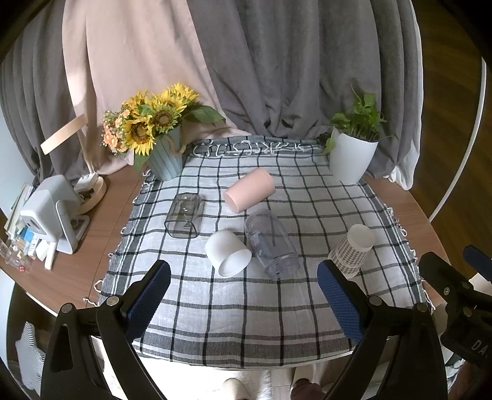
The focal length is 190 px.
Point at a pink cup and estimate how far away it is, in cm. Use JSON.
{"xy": [249, 190], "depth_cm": 42.0}
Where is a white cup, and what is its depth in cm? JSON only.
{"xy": [227, 252], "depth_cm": 30.0}
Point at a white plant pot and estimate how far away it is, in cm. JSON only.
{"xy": [351, 160], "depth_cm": 45.0}
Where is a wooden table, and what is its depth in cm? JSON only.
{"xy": [101, 234], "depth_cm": 41.1}
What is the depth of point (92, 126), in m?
0.510
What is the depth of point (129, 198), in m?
0.511
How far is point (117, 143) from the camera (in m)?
0.344
